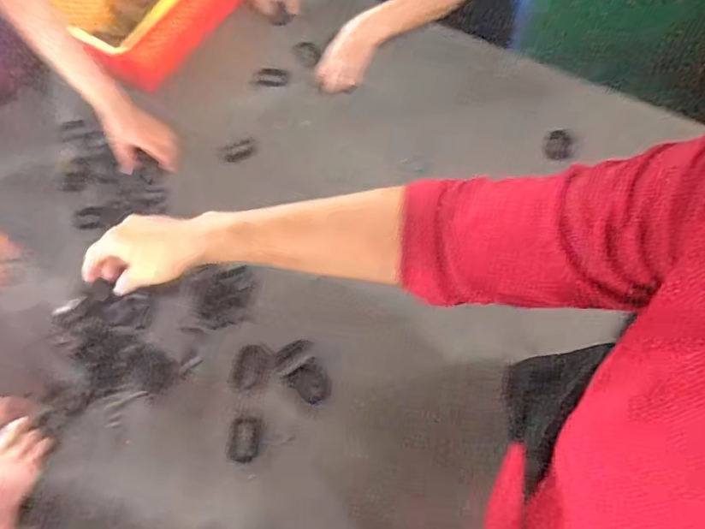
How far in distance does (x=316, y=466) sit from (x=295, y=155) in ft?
1.700

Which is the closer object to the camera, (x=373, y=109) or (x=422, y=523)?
(x=422, y=523)

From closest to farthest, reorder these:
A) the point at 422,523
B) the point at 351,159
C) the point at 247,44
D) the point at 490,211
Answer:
the point at 490,211, the point at 422,523, the point at 351,159, the point at 247,44

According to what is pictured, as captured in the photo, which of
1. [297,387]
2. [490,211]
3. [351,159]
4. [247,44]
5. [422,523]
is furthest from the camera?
[247,44]

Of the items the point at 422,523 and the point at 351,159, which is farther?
the point at 351,159

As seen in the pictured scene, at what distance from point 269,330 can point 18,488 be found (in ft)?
1.185

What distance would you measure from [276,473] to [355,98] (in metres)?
0.662

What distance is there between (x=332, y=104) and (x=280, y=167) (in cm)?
16.0

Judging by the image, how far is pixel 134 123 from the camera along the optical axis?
0.903 m

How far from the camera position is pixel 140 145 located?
2.991ft

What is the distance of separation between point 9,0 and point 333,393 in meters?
0.743

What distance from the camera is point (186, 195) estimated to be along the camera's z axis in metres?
0.930

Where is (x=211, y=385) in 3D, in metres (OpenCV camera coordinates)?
(-0.208, 0.179, 0.765)

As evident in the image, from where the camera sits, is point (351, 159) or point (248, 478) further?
point (351, 159)

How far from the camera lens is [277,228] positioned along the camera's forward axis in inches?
16.56

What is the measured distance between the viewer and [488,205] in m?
0.355

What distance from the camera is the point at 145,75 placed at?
0.936 meters

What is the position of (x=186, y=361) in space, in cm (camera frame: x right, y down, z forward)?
(-25.1, 14.6, 78.1)

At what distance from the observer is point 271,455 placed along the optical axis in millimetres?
725

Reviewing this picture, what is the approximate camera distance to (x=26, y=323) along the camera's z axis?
834 mm

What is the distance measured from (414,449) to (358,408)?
94 mm

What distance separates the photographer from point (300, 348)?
765 millimetres

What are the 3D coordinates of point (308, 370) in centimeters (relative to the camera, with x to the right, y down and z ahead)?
(-6.4, 15.4, 75.7)
